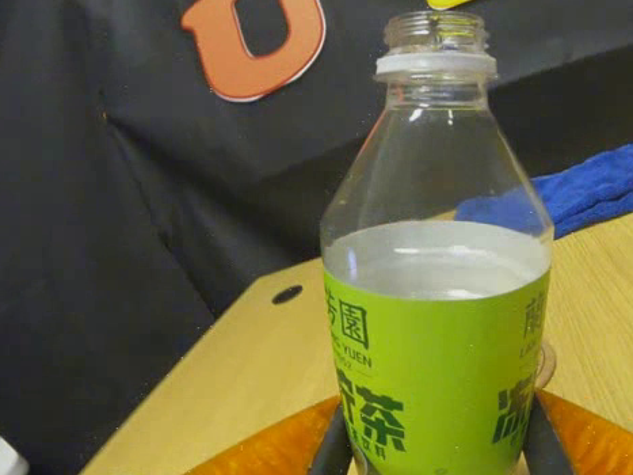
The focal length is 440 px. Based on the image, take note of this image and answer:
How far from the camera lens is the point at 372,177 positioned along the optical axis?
0.317 ft

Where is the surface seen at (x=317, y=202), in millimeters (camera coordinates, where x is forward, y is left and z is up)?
(702, -1, 63)

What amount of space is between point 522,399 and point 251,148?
664mm

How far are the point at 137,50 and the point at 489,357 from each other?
892 mm

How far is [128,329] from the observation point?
767 mm

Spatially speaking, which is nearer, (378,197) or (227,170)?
(378,197)

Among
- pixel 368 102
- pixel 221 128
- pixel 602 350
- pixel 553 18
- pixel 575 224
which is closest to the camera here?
pixel 602 350

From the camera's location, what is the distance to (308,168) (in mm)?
680

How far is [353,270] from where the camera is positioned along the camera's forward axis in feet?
0.307

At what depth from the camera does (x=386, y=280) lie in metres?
0.088

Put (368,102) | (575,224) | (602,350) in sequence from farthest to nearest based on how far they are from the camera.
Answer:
(368,102) → (575,224) → (602,350)

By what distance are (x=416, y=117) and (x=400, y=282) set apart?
43mm

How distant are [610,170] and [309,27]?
491 mm

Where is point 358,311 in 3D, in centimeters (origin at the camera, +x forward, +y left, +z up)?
(9.4, -0.9, -1.8)

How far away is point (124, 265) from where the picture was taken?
2.579 ft

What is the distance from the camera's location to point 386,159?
0.313ft

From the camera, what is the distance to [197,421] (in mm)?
366

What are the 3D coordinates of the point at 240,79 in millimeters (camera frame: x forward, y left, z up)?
(675, 140, 292)

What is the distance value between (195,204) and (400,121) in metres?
0.748

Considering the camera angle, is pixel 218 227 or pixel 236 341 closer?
pixel 236 341

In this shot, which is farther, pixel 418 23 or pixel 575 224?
pixel 575 224

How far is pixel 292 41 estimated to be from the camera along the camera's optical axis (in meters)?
0.618

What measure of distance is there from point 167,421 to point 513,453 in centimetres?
38.1
